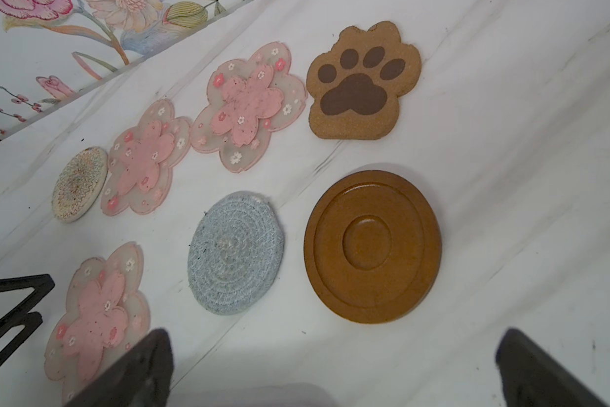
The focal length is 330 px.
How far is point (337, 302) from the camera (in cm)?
24.9
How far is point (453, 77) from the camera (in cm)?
28.6
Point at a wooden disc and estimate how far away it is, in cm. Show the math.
Pixel: (372, 246)
Endpoints: (304, 246), (440, 246)
Size in pixels = 440 - 304 = 136 px
Real size ~ 10.9 cm
Distance from the camera = focal length * real size / size in pixels = 330 * 10.9 / 136 = 26.4 cm
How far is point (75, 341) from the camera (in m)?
0.36
